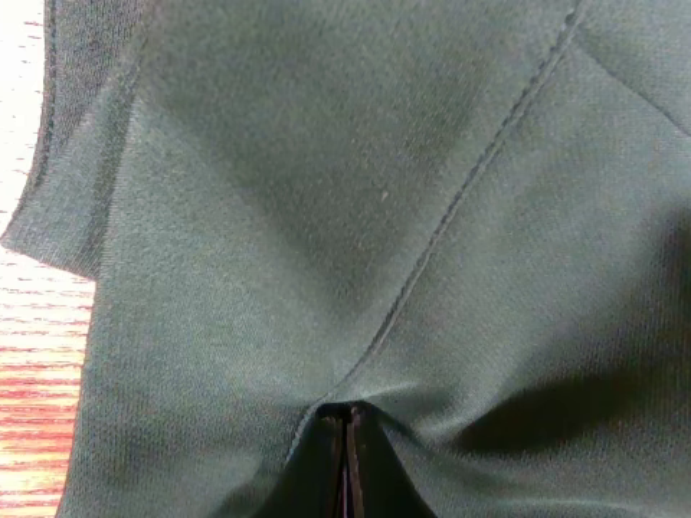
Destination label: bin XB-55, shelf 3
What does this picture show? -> It shows a close-up of dark grey-green stitched fabric lying on a reddish striped surface, with the tip of a dark gripper at the bottom.
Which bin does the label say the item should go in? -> The item should go in bin XB-55.
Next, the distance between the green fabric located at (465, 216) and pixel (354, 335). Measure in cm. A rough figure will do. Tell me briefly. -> The estimated distance from pixel (354, 335) to the green fabric located at (465, 216) is 3 centimetres.
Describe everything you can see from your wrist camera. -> A dark grey-green piece of fabric with a curved stitched seam fills most of the view, with folds and shadows on the right. Your dark gripper is at the bottom centre, up against the cloth. Along the left edge is a striped surface that looks reddish and orange lower down and washed out to white at the top.
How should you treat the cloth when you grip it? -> Pinch it gently and avoid pulling hard on the seam.
